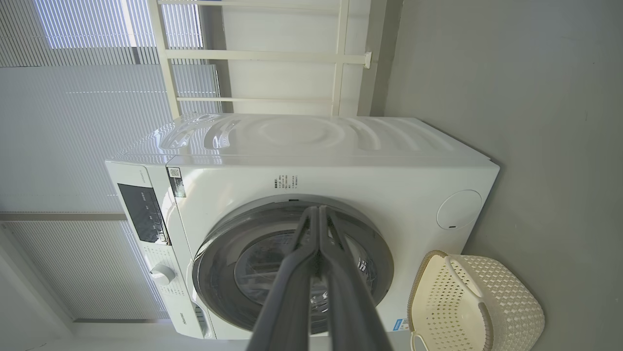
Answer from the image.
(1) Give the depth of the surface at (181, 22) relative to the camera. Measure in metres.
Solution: 1.024
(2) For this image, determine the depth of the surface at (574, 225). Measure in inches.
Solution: 13.1
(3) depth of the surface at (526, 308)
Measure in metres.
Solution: 0.356
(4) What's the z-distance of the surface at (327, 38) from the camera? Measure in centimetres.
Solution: 108.7
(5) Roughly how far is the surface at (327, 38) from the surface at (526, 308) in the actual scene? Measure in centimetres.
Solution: 113.7
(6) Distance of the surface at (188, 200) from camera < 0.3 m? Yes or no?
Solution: no
